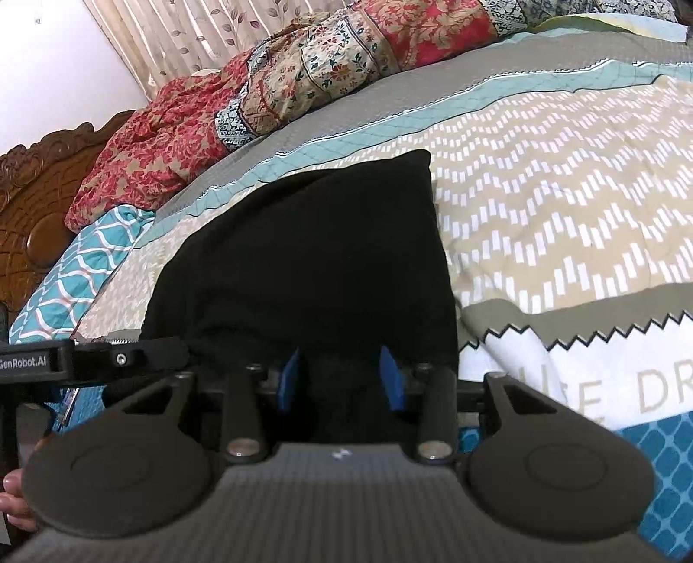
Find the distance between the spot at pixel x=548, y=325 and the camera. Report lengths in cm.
The range from the camera to the spot at pixel x=548, y=325 is 12.3 centimeters.
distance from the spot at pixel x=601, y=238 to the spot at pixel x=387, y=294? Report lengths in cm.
The real-world distance between the spot at pixel x=601, y=238 and the spot at pixel x=387, y=294 is approximately 12.0 centimeters.
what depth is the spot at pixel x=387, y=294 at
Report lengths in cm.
The camera sees the spot at pixel x=387, y=294 at a depth of 14.1 centimeters.
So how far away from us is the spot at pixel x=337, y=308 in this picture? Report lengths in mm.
In camera coordinates, the spot at pixel x=337, y=308 has a depth of 144 millimeters.
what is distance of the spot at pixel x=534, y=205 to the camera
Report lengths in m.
In camera coordinates, the spot at pixel x=534, y=205 has a depth of 0.170 meters.
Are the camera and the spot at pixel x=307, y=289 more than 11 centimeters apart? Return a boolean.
True
